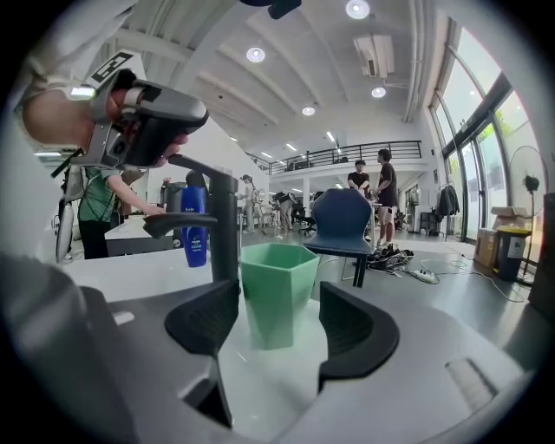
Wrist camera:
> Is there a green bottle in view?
No.
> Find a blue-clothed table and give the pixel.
No blue-clothed table in view.
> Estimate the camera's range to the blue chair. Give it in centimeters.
94 cm.
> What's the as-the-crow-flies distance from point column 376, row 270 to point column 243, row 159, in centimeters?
460 cm.
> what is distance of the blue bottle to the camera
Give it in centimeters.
26 cm.
